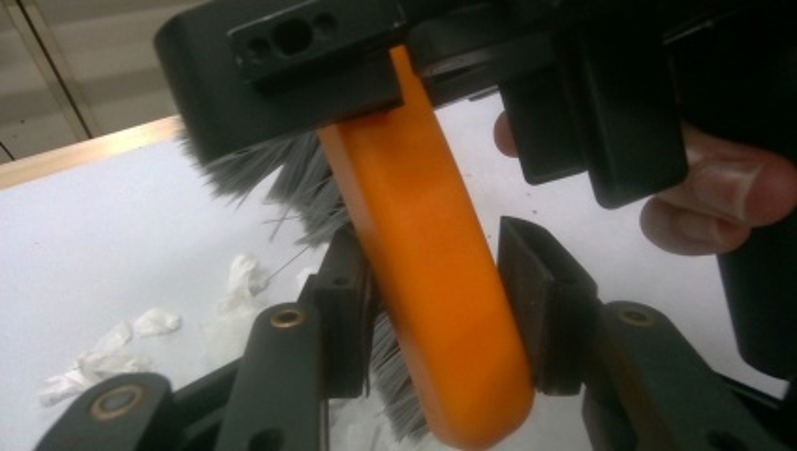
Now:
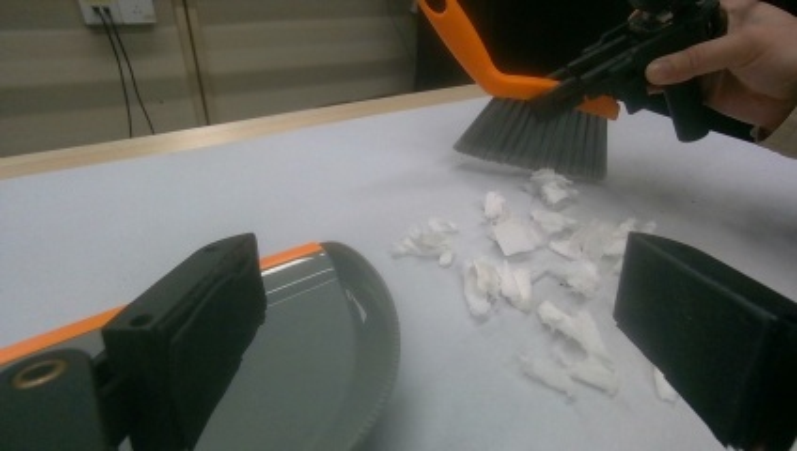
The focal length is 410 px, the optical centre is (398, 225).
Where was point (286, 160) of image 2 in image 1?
out of view
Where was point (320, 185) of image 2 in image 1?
[15, 273]
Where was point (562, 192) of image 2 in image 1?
hidden
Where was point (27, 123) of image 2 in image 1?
out of view
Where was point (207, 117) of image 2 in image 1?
[88, 131]
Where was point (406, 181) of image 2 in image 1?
[151, 244]
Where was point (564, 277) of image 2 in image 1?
hidden
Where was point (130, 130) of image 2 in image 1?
out of view
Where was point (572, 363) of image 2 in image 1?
out of view
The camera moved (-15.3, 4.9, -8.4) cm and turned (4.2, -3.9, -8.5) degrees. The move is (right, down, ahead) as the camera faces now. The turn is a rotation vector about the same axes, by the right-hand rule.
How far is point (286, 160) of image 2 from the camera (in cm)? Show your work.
Match in image 1: out of view, so can't triangulate
Estimated depth ≈ 37.5 cm
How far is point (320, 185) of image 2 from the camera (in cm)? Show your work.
Match in image 1: (15, 273)
Lens distortion: small
Corrected for the turn = (15, 273) rotated by (-4.2, 3.9, 8.5) degrees = (57, 247)
Parallax in x = 57 - 320 = -263 px
Pixels from centre = 57 - 398 = -341 px
Depth = (focal length × move right - pixels from centre × move ahead) / parallax = (410 × (-15.3) - (-341) × (-8.4)) / (-263) = (-6273 - 2864.4) / (-263) = -9137.4 / (-263) = 34.7 cm
